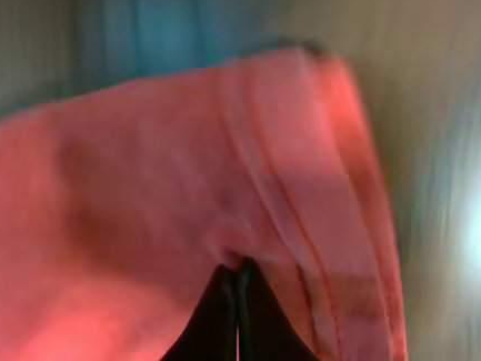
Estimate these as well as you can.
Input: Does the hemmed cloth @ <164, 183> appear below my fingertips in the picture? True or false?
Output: false
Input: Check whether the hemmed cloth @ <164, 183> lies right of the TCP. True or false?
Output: false
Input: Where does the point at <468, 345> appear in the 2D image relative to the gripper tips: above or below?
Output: below
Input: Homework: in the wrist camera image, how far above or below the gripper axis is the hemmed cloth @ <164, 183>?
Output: up 3 centimetres
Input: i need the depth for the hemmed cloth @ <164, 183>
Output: ~9 centimetres
